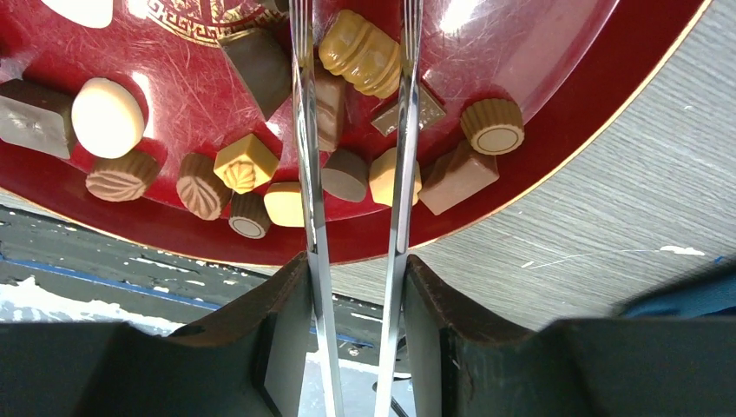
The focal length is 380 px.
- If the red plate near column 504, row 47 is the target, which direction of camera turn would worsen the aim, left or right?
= left
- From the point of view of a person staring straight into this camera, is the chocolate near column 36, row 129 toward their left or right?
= right
